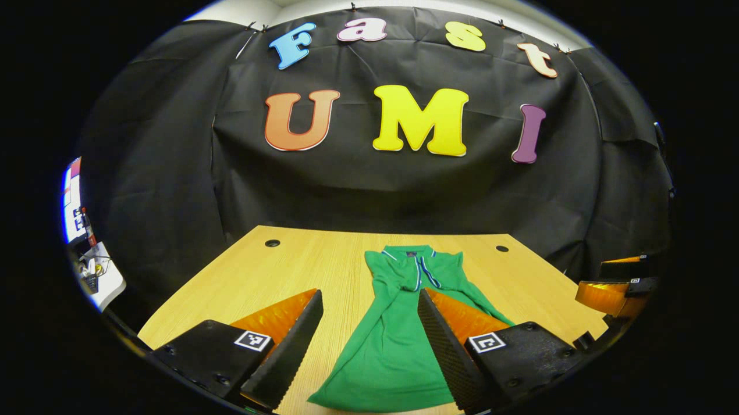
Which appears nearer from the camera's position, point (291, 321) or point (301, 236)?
point (291, 321)

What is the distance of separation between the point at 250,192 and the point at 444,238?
79.0 centimetres

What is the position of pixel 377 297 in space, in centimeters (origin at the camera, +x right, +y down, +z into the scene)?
(1.7, 21.3, 34.9)

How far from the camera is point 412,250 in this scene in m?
0.538

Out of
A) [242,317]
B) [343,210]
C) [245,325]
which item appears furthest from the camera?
[343,210]

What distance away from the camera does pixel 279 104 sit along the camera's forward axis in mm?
544

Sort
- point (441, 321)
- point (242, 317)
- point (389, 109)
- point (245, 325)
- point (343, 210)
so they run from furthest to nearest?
point (343, 210) > point (389, 109) > point (242, 317) > point (441, 321) > point (245, 325)

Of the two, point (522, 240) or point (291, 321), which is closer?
point (291, 321)

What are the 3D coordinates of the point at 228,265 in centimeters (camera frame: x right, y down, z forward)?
(-39.2, 18.1, 38.5)

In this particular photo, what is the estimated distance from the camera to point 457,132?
535mm

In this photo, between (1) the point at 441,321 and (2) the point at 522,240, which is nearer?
(1) the point at 441,321

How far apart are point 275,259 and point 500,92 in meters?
0.994

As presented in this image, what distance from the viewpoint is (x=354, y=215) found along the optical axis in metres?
0.698

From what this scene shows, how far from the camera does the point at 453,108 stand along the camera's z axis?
0.504 m

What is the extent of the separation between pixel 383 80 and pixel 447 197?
0.537 meters

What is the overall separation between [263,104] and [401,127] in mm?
546

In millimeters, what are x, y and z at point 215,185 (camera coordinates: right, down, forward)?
(-668, -113, 597)

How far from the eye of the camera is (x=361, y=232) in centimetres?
72.3

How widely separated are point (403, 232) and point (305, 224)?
1.291ft

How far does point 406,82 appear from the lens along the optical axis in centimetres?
50.2

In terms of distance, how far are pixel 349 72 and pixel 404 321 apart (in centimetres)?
84.7

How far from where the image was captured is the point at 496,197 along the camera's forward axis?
61.3cm

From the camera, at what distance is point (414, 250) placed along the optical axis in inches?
21.33
